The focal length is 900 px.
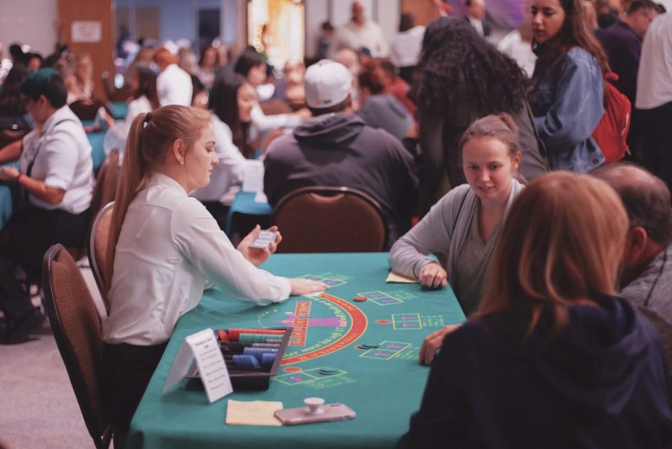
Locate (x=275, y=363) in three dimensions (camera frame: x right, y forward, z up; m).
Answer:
(-0.13, 1.92, -0.29)

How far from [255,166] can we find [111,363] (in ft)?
7.86

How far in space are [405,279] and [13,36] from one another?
1205 cm

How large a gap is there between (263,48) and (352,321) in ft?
37.0

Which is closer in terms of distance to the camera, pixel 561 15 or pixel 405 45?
pixel 561 15

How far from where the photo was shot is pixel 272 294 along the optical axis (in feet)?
8.18

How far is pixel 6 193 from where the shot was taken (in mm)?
4427

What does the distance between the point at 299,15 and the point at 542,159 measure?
984 cm

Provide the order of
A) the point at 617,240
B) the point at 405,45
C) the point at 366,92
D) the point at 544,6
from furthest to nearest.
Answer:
the point at 405,45 → the point at 366,92 → the point at 544,6 → the point at 617,240

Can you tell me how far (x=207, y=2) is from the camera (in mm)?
13202

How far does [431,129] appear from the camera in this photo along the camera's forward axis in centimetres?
407

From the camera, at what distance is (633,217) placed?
1.89 metres

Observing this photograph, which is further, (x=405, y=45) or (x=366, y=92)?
(x=405, y=45)

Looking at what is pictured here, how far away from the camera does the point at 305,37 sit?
1329cm

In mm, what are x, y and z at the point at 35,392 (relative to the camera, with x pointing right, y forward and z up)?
(-1292, 3870, -721)

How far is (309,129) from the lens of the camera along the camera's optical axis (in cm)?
405

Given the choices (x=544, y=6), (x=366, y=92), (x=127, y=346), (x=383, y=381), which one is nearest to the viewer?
(x=383, y=381)

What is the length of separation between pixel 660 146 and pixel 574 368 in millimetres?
5196

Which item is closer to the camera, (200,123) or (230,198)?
(200,123)

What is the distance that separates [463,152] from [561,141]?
141cm

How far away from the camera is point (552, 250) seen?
56.6 inches

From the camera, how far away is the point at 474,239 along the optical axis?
108 inches

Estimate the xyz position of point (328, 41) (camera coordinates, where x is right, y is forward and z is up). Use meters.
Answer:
(-0.10, 12.69, 2.57)
